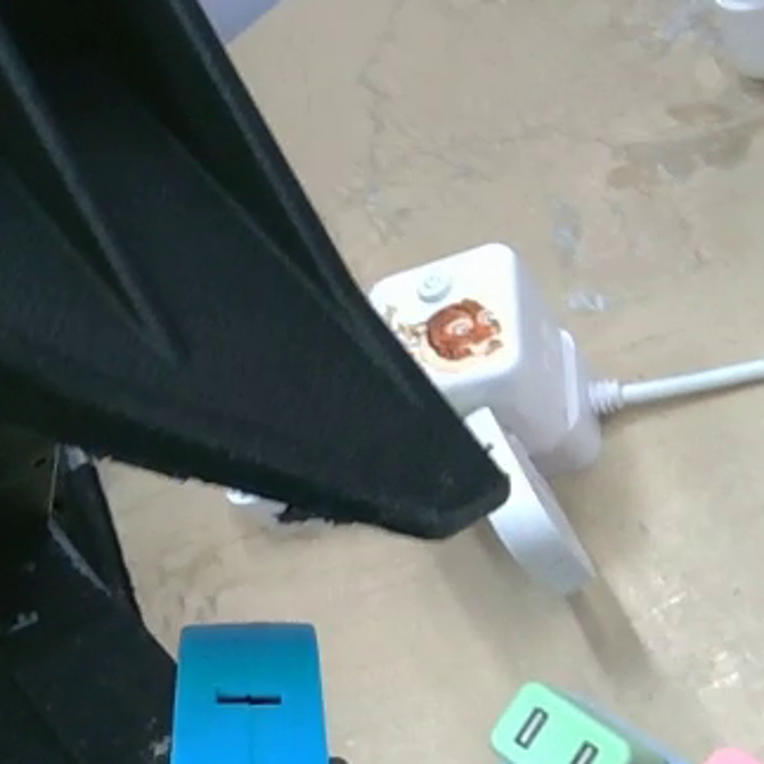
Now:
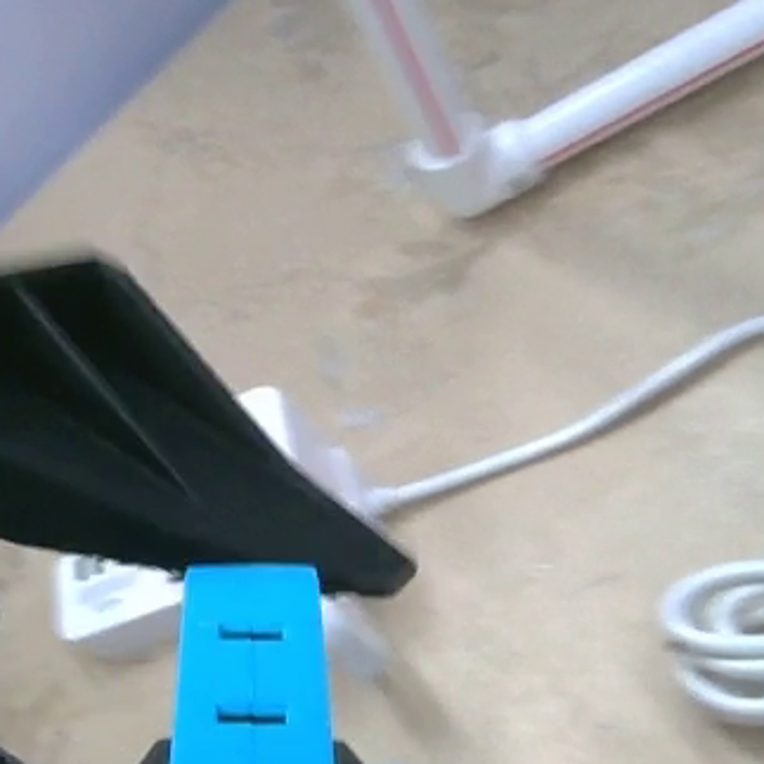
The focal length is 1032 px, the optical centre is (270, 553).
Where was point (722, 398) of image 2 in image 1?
out of view
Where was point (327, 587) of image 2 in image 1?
moved
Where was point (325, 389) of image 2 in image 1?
[555, 263]
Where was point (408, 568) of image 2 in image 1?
moved
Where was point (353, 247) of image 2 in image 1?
[614, 103]
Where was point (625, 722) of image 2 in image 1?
out of view
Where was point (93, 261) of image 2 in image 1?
moved
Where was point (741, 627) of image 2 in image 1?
out of view
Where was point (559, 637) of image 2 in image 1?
out of view
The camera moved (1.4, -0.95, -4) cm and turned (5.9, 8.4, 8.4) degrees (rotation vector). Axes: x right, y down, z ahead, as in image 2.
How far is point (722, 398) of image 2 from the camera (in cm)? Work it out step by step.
In image 1: out of view, so can't triangulate
Depth ≈ 41.9 cm
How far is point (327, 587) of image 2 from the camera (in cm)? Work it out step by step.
In image 1: it moved, so can't triangulate
Depth ≈ 15.7 cm
